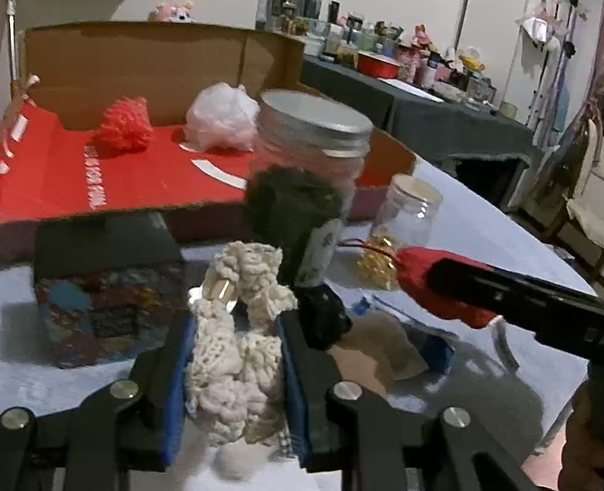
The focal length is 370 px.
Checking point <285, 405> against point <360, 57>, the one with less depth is point <285, 405>.
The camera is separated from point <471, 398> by 205 mm.
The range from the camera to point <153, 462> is 64 mm.
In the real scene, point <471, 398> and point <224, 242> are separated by 208 mm, point to point.
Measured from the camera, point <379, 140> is 366 mm away.
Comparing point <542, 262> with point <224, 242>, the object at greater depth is point <542, 262>.
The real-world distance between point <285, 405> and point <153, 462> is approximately 42 mm.
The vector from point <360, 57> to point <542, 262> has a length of 1085 mm.
